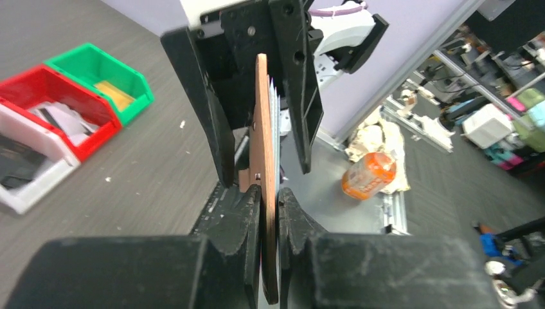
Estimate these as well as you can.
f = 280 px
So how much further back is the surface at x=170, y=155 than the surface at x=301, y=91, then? The surface at x=170, y=155 is farther by 1.5 feet.
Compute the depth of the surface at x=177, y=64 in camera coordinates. Roughly 0.7 feet from the viewpoint.
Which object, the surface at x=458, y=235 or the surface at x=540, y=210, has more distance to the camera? It would be the surface at x=540, y=210.
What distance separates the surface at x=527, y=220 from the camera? 10.8 feet.
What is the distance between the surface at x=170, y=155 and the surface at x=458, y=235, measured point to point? I'd say 8.8 feet.
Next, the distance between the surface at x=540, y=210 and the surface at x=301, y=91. The distance is about 16.5 feet.
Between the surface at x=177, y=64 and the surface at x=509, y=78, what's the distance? It's about 16.0 feet.
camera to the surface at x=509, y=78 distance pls That's 12.1 feet.
